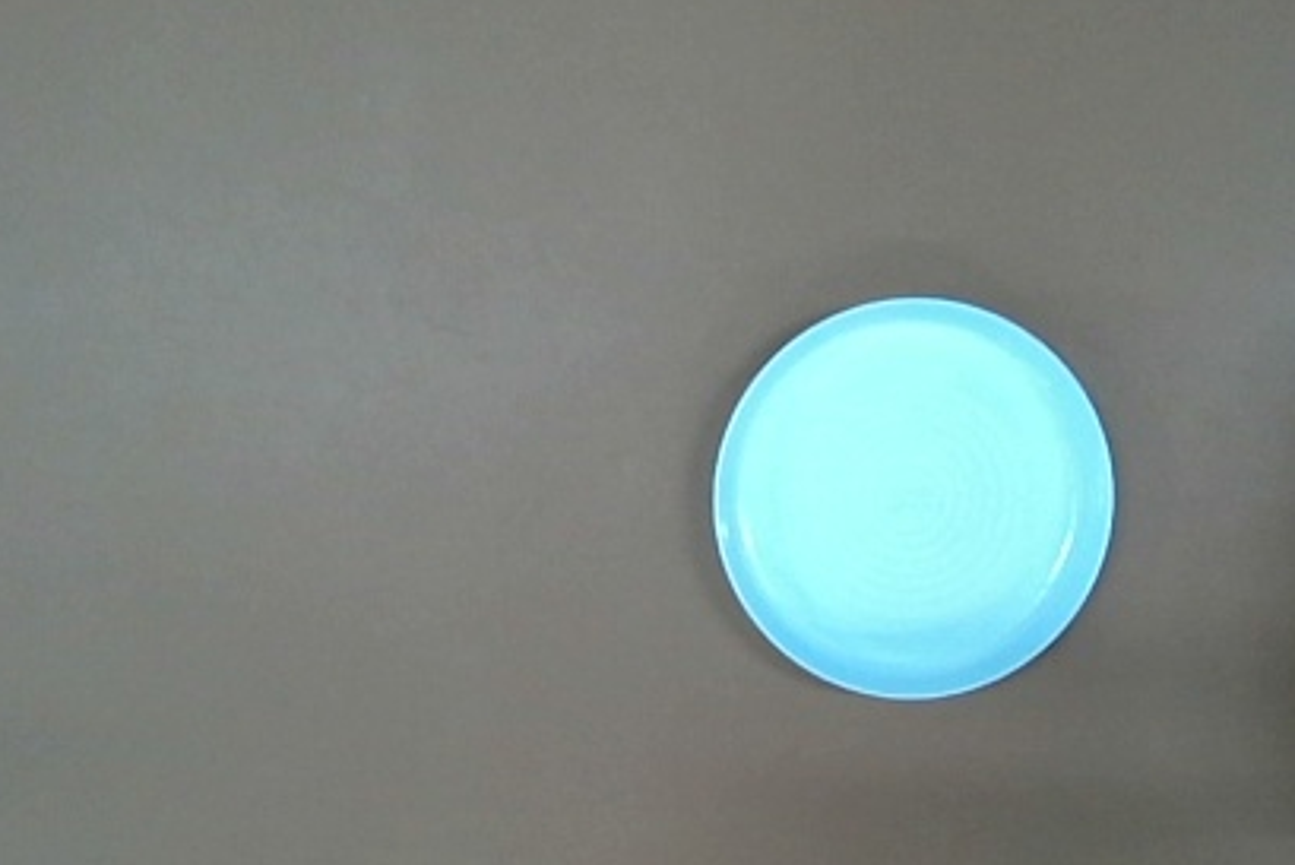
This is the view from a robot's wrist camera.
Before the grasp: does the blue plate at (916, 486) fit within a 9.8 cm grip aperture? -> No
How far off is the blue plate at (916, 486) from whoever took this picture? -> Maybe 22.9 in.
